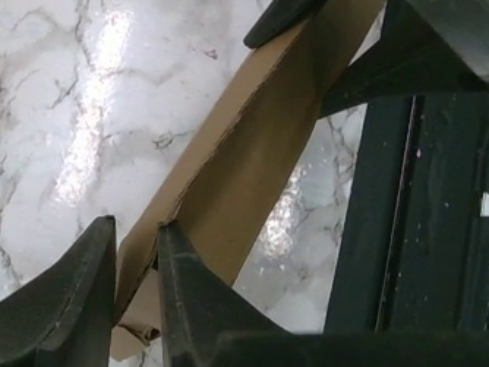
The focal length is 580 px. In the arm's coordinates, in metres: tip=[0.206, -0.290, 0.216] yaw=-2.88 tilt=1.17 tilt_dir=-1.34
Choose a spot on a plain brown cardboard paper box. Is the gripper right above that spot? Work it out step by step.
Plain brown cardboard paper box: pixel (223, 187)
Spot straight below the gripper: (135, 237)
Gap right in the picture ≈ 0.026 m
Gap up in the picture ≈ 0.016 m
Picture right, in the arm's axes = (cos(yaw), sin(yaw)) = (cos(-2.88), sin(-2.88)) = (-0.966, -0.259)
Picture up, in the arm's axes = (-sin(yaw), cos(yaw)) = (0.259, -0.966)
Move = gap right × picture right + gap up × picture up = 0.026 × (-0.966, -0.259) + 0.016 × (0.259, -0.966) = (-0.021, -0.022) m
New position = tip + move = (0.206, -0.290) + (-0.021, -0.022) = (0.185, -0.312) m
Distance to move = √((-0.021)² + (-0.022)²) = 0.030 m
Lined up (within 0.02 m)? 0.030 ≥ 0.02, so no
